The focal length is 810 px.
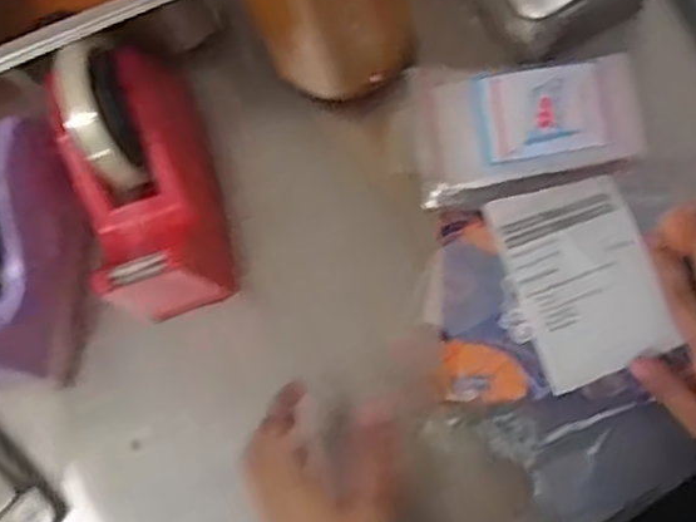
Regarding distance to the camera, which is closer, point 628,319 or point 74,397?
point 628,319

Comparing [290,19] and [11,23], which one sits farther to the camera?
[11,23]

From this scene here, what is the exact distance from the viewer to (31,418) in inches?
22.81

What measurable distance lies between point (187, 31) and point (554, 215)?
287 millimetres

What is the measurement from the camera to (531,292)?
1.488 feet

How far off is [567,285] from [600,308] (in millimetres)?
22

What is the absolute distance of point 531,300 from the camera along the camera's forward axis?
45.2 cm

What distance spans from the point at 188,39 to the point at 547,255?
29.5cm

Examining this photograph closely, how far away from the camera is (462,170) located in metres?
0.527

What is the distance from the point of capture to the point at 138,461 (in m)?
0.609

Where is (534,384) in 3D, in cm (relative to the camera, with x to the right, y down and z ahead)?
(10.3, 6.8, 44.1)

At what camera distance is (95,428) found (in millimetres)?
597

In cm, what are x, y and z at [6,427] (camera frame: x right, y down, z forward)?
(-21.0, 10.2, 57.2)

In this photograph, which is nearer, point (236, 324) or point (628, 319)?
point (628, 319)

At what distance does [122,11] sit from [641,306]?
1.159 ft

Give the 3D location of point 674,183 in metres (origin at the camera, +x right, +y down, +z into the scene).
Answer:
(0.204, -0.047, 0.479)

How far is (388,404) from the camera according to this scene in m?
0.514

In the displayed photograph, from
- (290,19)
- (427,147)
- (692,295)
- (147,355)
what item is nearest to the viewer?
(692,295)

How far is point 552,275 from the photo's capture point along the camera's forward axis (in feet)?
1.483

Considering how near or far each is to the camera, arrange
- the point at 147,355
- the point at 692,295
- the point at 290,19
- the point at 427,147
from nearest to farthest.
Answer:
the point at 692,295
the point at 290,19
the point at 427,147
the point at 147,355

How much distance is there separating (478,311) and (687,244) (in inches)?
4.96

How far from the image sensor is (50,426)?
585mm

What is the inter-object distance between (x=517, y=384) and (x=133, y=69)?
0.301 meters
